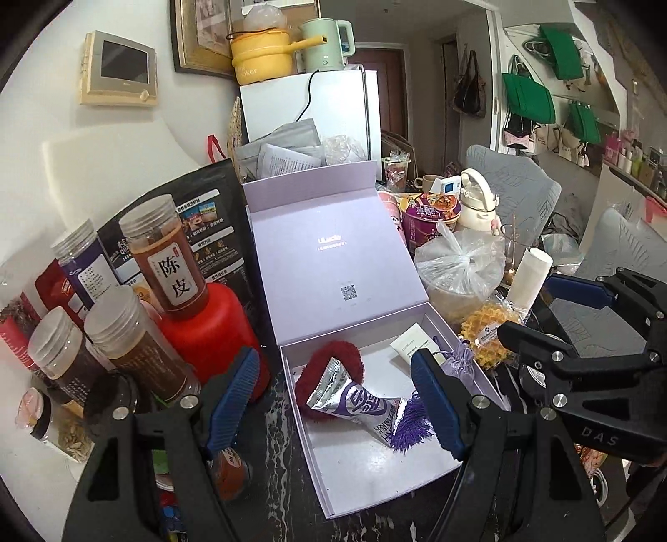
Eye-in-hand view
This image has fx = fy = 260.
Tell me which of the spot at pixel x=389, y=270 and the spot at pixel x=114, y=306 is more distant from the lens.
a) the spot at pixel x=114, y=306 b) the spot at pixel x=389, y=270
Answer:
b)
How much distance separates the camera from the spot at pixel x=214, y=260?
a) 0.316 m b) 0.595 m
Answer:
a)
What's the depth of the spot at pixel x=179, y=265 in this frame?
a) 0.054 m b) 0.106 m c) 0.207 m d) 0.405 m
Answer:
c)
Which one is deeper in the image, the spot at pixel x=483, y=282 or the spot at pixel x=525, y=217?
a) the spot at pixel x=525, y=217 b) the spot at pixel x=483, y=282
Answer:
a)
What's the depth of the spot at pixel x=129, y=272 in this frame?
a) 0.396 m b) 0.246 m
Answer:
b)
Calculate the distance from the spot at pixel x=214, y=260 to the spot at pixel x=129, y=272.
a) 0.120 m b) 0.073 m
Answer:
a)
